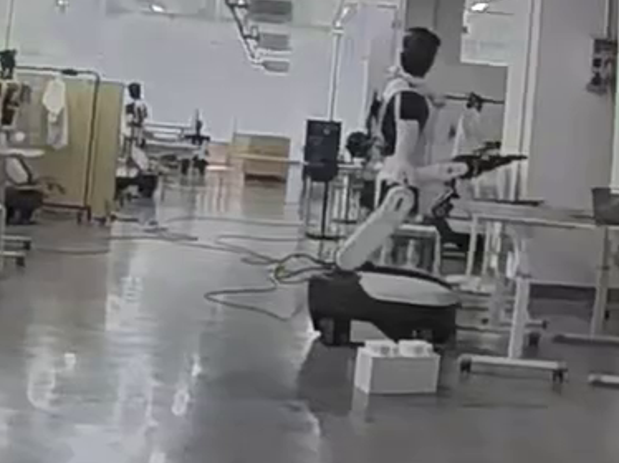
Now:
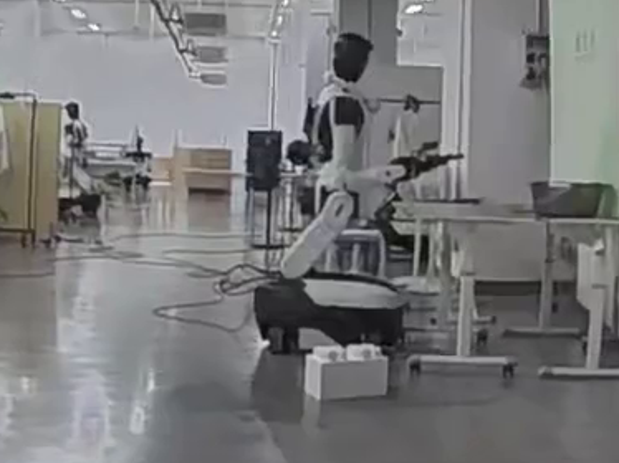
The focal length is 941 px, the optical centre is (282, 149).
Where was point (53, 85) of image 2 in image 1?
[116, 63]
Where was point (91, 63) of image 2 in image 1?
[155, 44]
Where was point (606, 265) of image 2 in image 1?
out of view
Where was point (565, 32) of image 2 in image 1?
out of view
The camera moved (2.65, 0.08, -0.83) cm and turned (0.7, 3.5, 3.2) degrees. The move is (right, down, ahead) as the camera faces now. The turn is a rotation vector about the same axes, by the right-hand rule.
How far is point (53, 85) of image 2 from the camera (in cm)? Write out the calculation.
Same point in image 1: (116, 63)
Lens distortion: small
With the camera's turn undone = (116, 63) rotated by (-0.7, -3.5, -3.2) degrees = (52, 85)
Shift in x = 52 − 53 = -1 px, too small to triangulate
Depth by eye ≈ 770.5 cm
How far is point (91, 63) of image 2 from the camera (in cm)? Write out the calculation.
Same point in image 1: (155, 44)
Lens distortion: small
With the camera's turn undone = (155, 44) rotated by (-0.7, -3.5, -3.2) degrees = (91, 64)
Shift in y = 64 − 63 = 1 px, too small to triangulate
Depth by eye ≈ 772.4 cm
